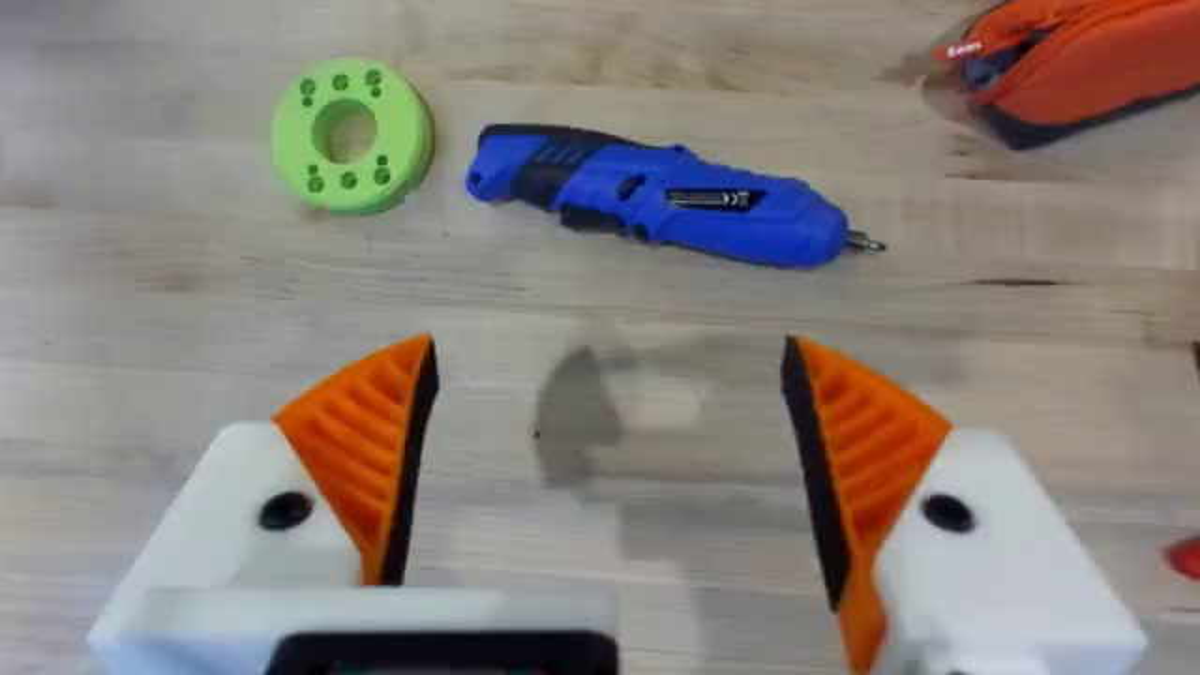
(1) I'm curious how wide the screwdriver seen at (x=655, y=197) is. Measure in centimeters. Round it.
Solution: 5 centimetres
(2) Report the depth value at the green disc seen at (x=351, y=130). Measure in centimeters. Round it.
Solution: 40 centimetres
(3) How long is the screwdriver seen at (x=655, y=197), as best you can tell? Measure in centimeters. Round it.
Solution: 20 centimetres
